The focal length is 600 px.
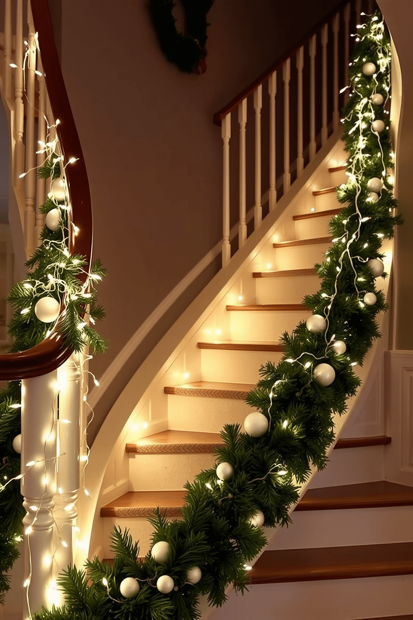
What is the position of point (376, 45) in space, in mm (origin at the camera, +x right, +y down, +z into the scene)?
(801, -1244, 2842)

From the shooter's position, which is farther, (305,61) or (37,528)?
(305,61)

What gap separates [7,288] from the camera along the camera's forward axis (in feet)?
18.0

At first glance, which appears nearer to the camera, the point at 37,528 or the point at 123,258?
the point at 37,528

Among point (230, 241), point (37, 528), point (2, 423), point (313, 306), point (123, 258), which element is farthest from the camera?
point (230, 241)

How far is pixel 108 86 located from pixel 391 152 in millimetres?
1527

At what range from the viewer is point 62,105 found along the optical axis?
1603mm

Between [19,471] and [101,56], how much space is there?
2.29 metres

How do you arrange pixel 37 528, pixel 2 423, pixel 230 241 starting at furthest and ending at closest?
pixel 230 241 → pixel 2 423 → pixel 37 528

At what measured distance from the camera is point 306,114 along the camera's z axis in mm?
4703

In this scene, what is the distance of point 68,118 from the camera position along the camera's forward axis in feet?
5.28

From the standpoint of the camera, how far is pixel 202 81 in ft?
12.8

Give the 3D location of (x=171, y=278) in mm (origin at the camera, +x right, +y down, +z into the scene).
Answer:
(-214, -189, 3686)

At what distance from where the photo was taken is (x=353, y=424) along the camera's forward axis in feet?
8.79

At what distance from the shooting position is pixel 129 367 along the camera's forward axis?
330 cm

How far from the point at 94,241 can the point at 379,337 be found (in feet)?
4.93

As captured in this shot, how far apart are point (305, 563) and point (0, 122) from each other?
3555 mm

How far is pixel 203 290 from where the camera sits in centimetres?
350

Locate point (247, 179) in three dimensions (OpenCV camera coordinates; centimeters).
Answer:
(29, -91, 424)

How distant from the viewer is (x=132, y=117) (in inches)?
133

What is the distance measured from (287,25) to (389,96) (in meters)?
2.24

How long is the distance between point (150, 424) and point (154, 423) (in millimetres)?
32

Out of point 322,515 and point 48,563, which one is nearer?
point 48,563
